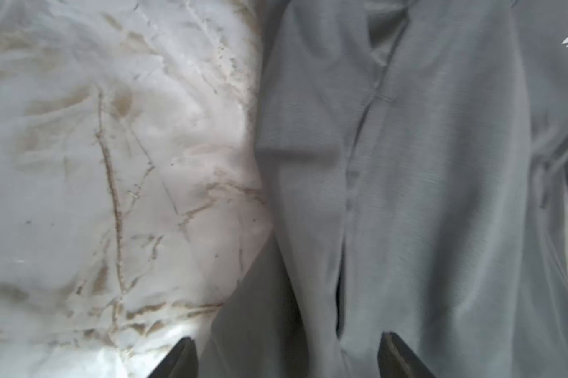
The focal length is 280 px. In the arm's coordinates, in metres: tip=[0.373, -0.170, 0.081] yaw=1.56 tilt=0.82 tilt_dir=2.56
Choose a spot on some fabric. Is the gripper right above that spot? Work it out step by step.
Fabric: at (436, 116)
Going straight down, the gripper lands at: (225, 321)
Error right in the picture ≈ 0.101 m
Error up in the picture ≈ 0.103 m
Picture right, in the arm's axes = (cos(yaw), sin(yaw)) = (cos(1.56), sin(1.56)) = (0.011, 1.000)
Picture up, in the arm's axes = (-sin(yaw), cos(yaw)) = (-1.000, 0.011)
Move = error right · picture right + error up · picture up = 0.101 · (0.011, 1.000) + 0.103 · (-1.000, 0.011) = (-0.102, 0.102) m
Target = tip + move = (0.373, -0.170) + (-0.102, 0.102) = (0.271, -0.068) m
Distance to move = √((-0.102)² + 0.102²) = 0.144 m
Lined up (within 0.02 m)? 0.144 ≥ 0.02, so no
